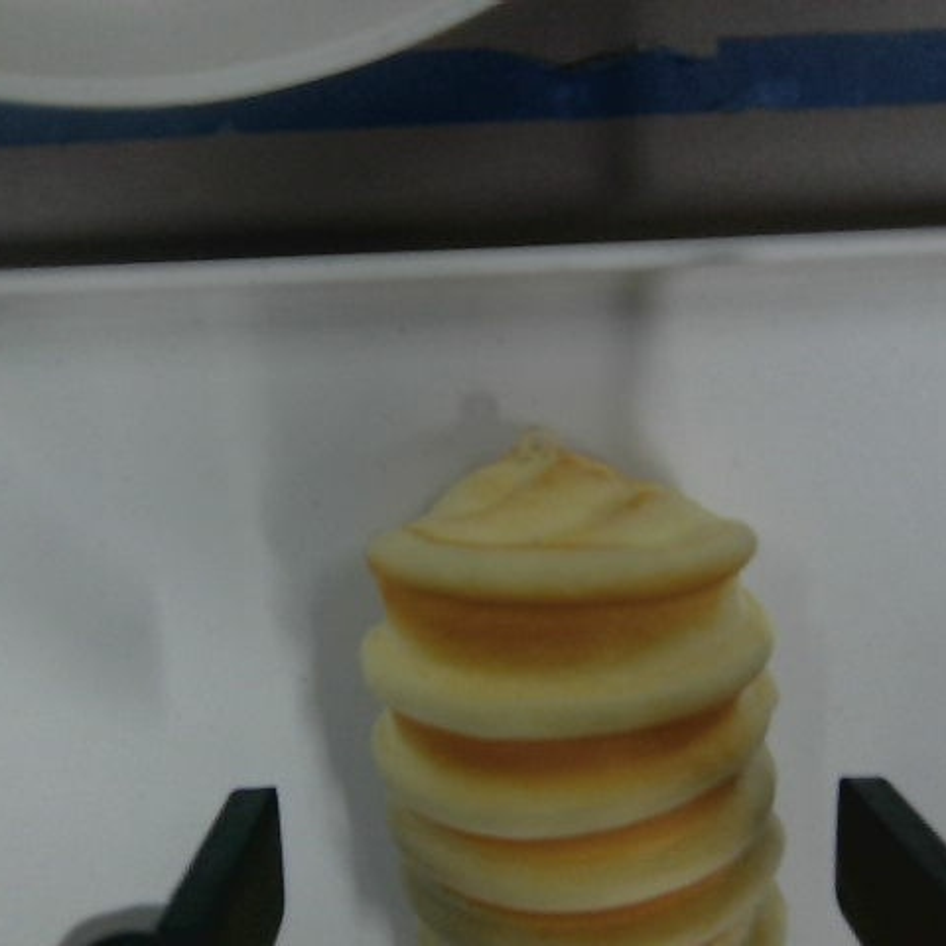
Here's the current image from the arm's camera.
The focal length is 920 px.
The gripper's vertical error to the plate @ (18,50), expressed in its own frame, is 112 mm up.
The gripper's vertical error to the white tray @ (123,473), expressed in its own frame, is 58 mm up.
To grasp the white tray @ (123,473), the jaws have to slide left.
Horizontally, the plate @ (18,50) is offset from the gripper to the left.
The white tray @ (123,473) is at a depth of 152 mm.
